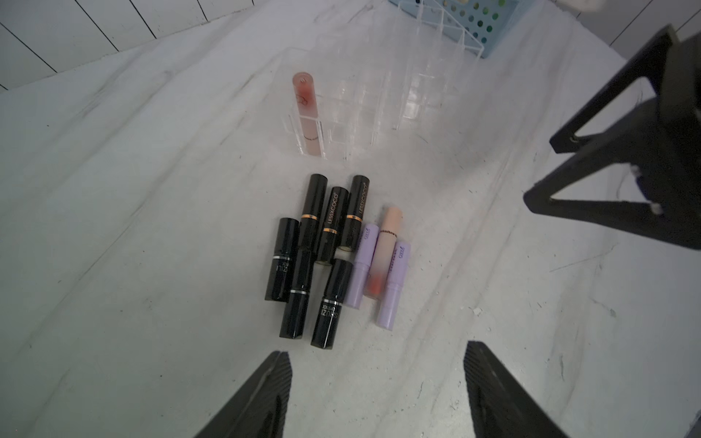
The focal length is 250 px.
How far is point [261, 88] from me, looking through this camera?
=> approximately 0.316 m
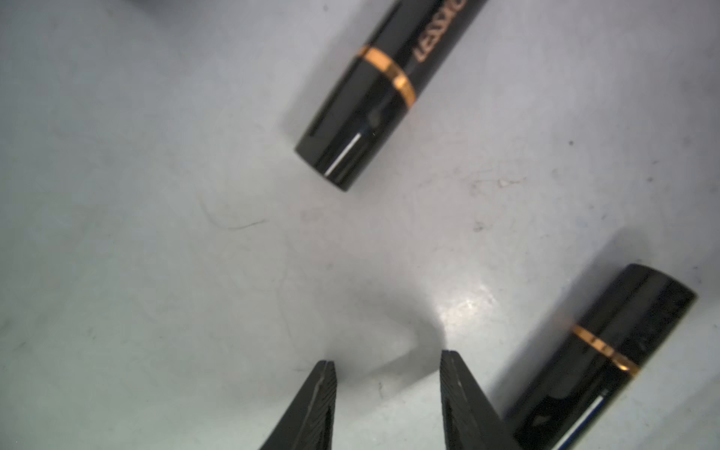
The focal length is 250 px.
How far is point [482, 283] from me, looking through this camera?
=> approximately 0.090 m
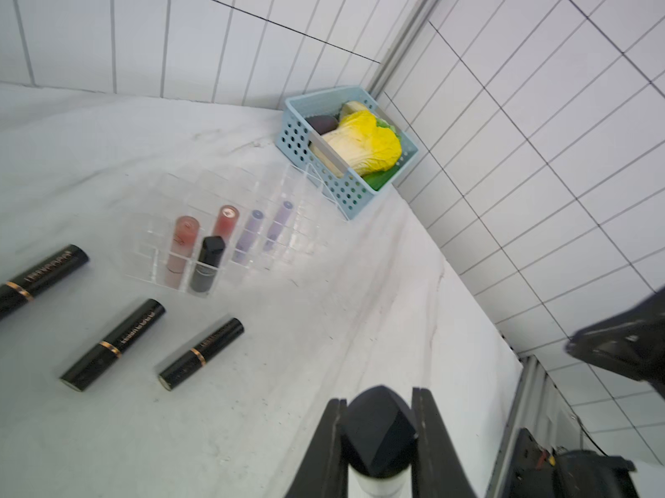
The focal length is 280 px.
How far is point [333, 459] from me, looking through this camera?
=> approximately 0.066 m
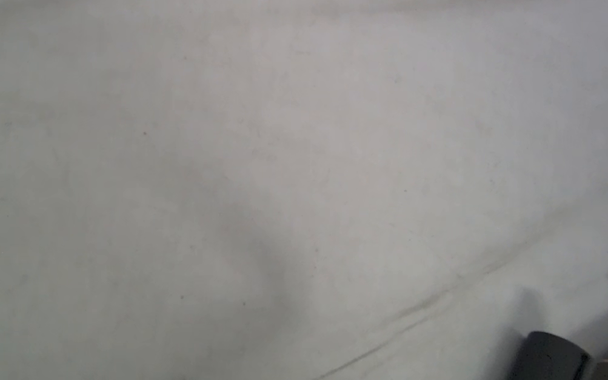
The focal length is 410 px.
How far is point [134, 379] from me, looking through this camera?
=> approximately 0.091 m
